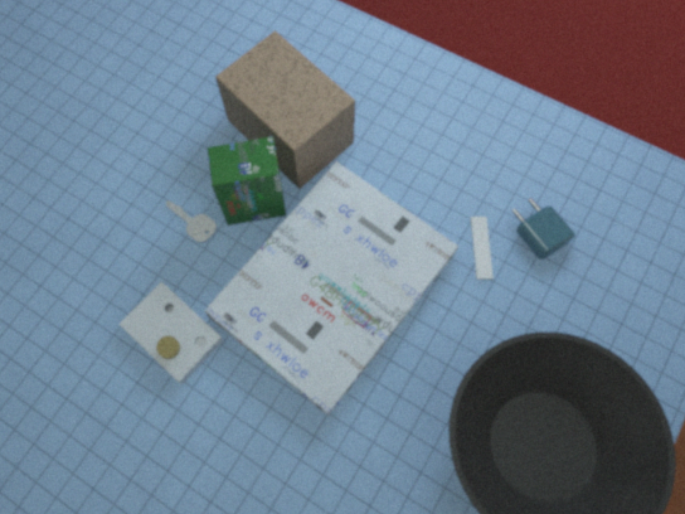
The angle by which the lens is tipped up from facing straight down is 20 degrees.
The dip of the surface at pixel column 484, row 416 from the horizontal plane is 51 degrees.
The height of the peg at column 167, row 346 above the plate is 0.8 cm.
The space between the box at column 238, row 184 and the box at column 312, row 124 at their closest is 0.6 cm.
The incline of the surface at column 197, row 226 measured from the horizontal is 0 degrees.
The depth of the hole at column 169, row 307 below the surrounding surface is 1.1 cm.
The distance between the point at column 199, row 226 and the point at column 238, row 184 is 9.3 cm.
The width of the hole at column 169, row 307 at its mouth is 0.9 cm.
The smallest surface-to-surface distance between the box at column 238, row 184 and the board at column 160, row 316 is 8.2 cm.
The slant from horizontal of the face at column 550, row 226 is 0 degrees.
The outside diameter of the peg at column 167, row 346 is 1.9 cm.
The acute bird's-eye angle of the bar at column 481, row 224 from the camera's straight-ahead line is 1 degree.
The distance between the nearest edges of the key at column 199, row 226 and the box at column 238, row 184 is 1.1 cm.
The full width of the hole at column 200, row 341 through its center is 1.0 cm.
